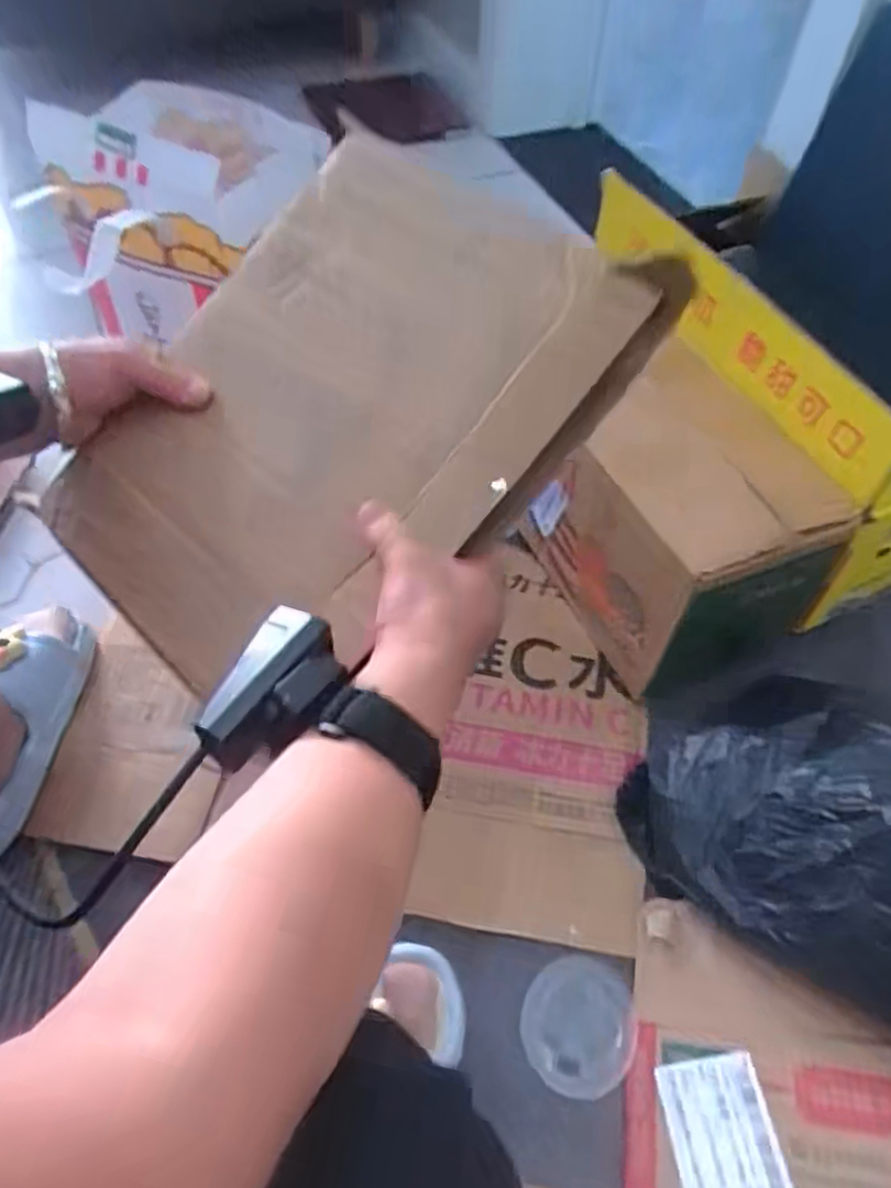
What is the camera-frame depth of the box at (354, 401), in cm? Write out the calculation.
Edge pixels: (588, 239), (197, 695)
True size across the line of sight ≈ 35.2 cm
Size in pixels = sqrt((588 - 197)^2 + (695 - 239)^2) = 601 px
Focal length ≈ 750 px
Depth = focal length * true size / size in pixels = 750 * 35.2 / 601 = 43.9 cm
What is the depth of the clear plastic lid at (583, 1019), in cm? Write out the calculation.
Edge pixels: (576, 954), (576, 1100)
True size across the line of sight ≈ 11.4 cm
Size in pixels = 1100 - 954 = 146 px
Depth = focal length * true size / size in pixels = 750 * 11.4 / 146 = 58.6 cm
